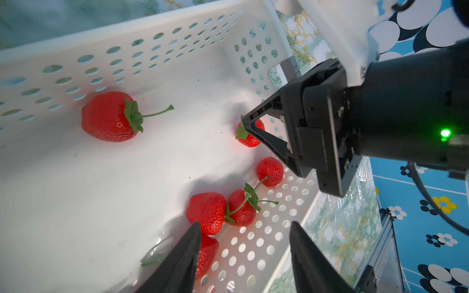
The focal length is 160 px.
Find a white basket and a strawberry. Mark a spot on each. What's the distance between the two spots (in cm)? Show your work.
White basket: at (95, 198), depth ≈ 14.2 cm
Strawberry: at (111, 116), depth ≈ 13.0 cm
Offset across the image ≈ 6.9 cm
Depth offset = 14.2 − 13.0 = 1.2 cm
Distance = √(offset across the image² + depth offset²) = √(6.9² + 1.2²) = 7.0 cm
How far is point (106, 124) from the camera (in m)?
0.13
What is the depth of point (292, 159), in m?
0.13
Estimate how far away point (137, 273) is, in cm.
15.6
